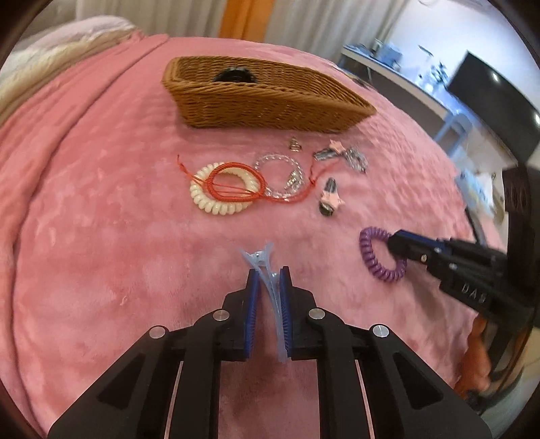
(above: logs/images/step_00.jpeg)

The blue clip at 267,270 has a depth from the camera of 131 mm.
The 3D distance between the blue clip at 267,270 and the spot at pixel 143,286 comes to 79 mm.
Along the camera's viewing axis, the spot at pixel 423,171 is 323 mm out.
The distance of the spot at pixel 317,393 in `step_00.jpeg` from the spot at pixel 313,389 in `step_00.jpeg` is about 4 mm.
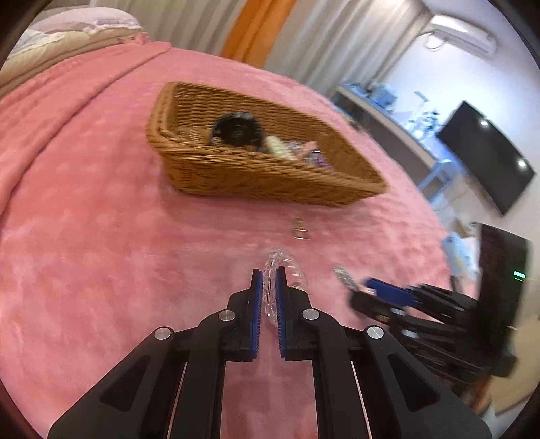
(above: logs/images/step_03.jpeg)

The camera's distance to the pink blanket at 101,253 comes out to 104 mm.
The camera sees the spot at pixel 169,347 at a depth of 58 mm.
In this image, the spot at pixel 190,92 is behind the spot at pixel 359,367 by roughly 160 mm.
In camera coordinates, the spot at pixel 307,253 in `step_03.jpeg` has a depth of 190 mm.
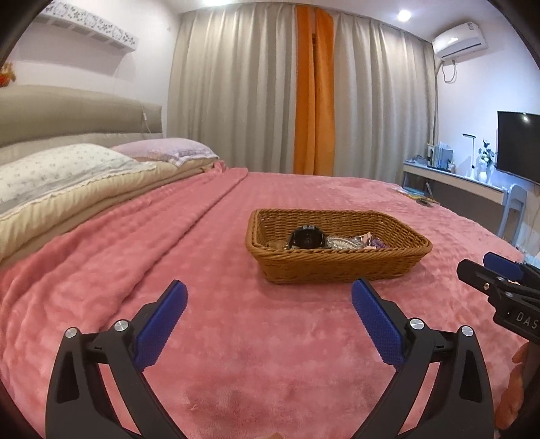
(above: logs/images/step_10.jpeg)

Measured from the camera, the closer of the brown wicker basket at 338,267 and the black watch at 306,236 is the brown wicker basket.
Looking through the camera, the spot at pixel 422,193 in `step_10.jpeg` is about 1548 mm away.
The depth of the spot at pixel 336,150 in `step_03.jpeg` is 318 mm.
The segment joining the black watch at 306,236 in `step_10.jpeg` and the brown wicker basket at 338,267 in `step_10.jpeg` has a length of 83 mm.
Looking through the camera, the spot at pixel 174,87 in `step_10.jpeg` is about 1745 mm away.
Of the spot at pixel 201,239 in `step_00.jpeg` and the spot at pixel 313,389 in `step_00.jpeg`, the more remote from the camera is the spot at pixel 201,239 in `step_00.jpeg`.
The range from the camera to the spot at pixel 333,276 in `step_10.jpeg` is 266 mm.
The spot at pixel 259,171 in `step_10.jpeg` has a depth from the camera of 2020 mm.
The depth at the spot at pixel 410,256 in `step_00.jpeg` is 141 mm.
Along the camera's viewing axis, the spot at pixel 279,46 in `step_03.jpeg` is 1371 mm out.
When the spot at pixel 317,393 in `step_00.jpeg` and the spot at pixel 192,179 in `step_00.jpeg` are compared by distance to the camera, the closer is the spot at pixel 317,393 in `step_00.jpeg`.
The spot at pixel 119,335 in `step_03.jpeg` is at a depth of 81 mm.
